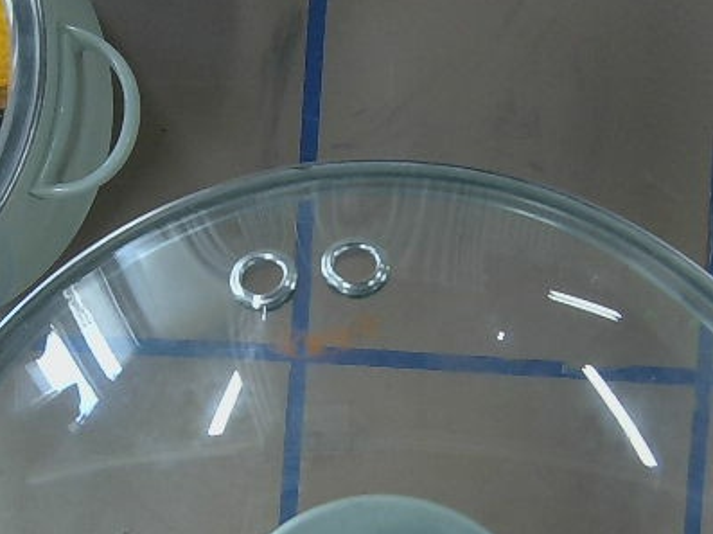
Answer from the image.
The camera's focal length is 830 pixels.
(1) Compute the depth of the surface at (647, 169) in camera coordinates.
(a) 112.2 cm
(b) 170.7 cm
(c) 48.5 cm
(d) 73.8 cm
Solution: c
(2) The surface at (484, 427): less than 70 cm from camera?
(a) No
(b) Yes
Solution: b
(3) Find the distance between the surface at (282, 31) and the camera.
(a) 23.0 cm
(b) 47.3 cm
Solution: b
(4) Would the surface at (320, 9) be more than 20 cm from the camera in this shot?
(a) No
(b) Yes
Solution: b
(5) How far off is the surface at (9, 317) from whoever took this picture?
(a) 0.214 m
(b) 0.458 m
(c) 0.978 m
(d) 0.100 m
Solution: a
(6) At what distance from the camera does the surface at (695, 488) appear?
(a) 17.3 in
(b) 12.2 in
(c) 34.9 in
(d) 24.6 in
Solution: a
